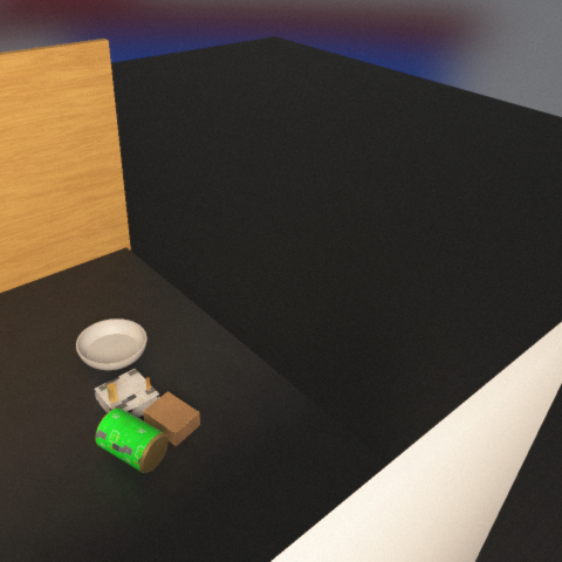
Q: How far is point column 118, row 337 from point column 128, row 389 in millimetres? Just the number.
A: 194
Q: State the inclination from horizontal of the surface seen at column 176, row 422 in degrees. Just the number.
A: 1
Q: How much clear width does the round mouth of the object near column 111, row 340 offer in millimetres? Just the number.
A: 141
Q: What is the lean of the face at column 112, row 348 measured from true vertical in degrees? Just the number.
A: 90
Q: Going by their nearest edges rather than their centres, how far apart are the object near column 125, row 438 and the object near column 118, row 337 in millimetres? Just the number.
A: 142
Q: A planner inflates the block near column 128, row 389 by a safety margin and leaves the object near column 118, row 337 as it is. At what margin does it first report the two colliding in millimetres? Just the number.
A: 29
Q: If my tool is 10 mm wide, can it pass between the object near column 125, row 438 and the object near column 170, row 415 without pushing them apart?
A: yep
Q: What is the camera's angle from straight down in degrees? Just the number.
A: 55
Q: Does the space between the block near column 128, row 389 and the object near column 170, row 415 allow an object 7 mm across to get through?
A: yep
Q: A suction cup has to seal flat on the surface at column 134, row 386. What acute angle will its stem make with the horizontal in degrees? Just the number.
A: 90
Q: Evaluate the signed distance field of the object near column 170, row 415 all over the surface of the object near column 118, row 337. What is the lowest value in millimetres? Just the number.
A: 127
